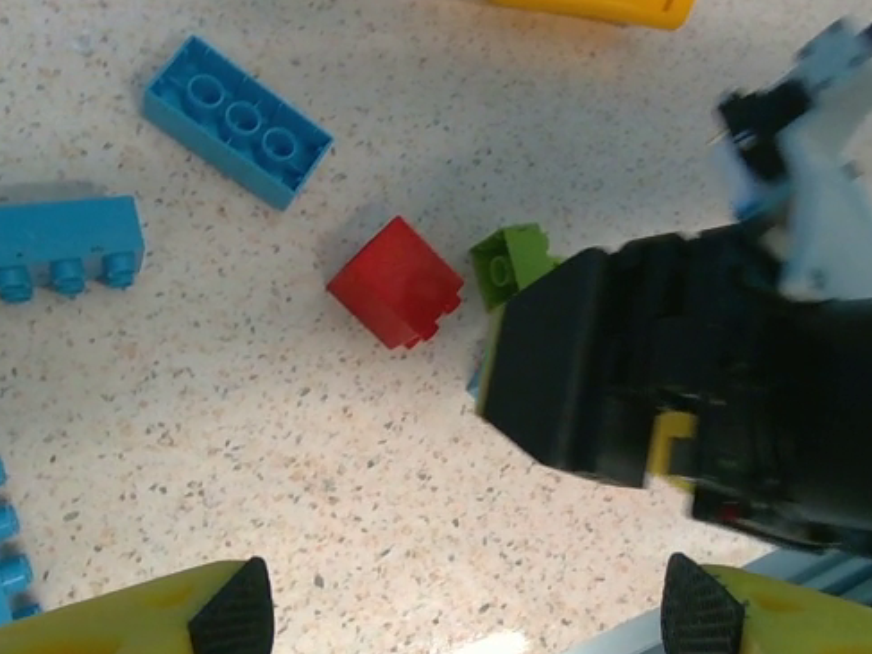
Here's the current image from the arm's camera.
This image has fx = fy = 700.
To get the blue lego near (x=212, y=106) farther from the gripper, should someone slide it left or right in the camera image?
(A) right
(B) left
B
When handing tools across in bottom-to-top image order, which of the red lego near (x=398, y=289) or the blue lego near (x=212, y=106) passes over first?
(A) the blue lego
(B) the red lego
B
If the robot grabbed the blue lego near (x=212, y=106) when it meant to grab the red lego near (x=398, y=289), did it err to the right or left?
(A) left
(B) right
A
